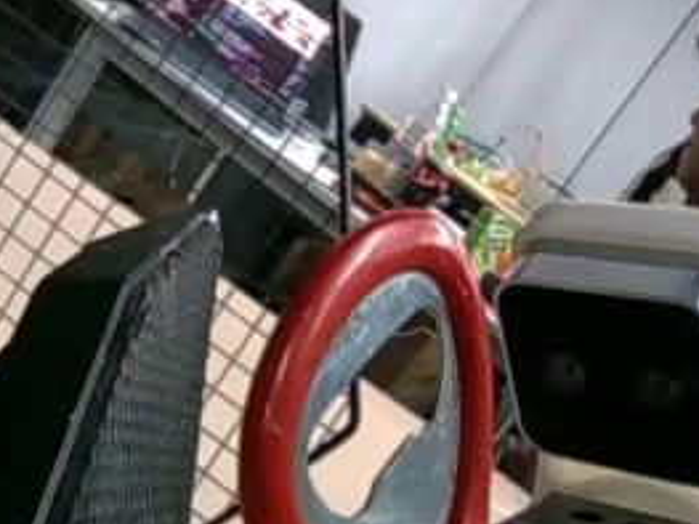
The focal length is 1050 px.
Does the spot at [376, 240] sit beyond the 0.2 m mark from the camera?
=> nope
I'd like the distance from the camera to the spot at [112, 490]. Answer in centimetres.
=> 7.2 cm
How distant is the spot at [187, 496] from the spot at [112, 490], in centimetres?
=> 2.9 cm
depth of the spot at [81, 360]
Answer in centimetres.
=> 7.4 cm
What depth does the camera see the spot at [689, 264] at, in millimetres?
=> 168 mm
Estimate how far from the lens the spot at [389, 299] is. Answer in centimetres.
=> 9.9 cm
